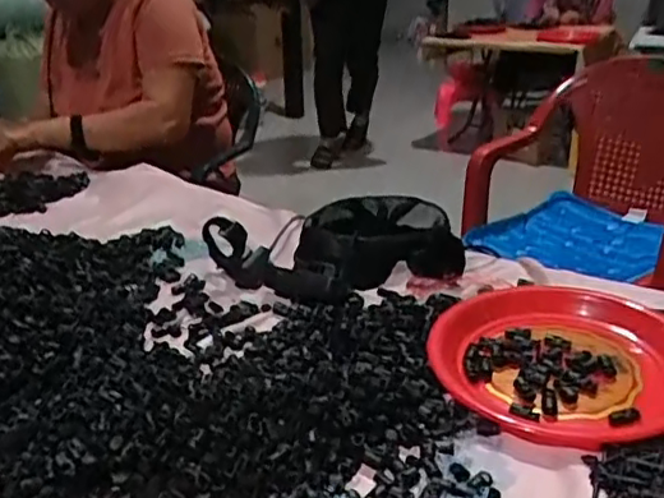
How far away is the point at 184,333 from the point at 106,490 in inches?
10.21

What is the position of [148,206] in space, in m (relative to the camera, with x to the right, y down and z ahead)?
(-0.315, -0.073, 1.230)

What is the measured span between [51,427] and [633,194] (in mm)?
1539

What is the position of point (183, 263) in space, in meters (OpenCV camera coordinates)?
(-0.206, 0.020, 0.989)

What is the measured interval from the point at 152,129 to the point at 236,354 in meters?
0.77

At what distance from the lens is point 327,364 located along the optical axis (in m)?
0.71

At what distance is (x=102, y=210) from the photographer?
1243mm

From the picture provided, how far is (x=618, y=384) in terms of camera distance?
2.280 feet

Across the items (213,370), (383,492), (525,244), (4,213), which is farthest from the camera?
(525,244)

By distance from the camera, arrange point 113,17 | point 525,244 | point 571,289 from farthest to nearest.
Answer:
point 525,244 > point 113,17 > point 571,289

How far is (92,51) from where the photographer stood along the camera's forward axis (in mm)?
1466

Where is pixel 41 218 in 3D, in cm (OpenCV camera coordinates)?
(-49.3, -5.1, 121.6)

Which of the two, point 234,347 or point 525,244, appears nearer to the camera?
point 234,347

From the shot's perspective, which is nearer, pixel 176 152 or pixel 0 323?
pixel 0 323

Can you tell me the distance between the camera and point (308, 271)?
0.86m

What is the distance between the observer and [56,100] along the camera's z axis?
1.57 m

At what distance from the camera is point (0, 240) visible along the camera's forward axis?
85.0 centimetres

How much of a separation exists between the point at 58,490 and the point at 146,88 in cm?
99.7

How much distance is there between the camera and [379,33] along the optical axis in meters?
2.84

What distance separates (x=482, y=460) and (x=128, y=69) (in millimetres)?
1143

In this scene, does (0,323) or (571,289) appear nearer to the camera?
(0,323)

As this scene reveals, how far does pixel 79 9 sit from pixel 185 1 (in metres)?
0.21

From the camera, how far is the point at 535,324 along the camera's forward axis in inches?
31.22
